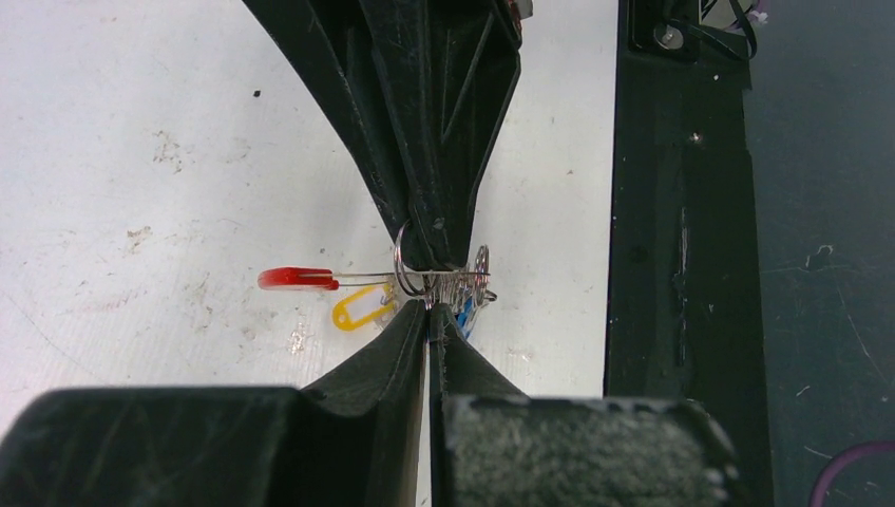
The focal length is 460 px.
### Would someone who claims the black strip at (x=675, y=264) lies left of the image centre be mistaken?
yes

### If the yellow tag at (x=359, y=311) is going to bump into the black strip at (x=675, y=264) by moving sideways, it has to move which way in the picture, right or left?
right

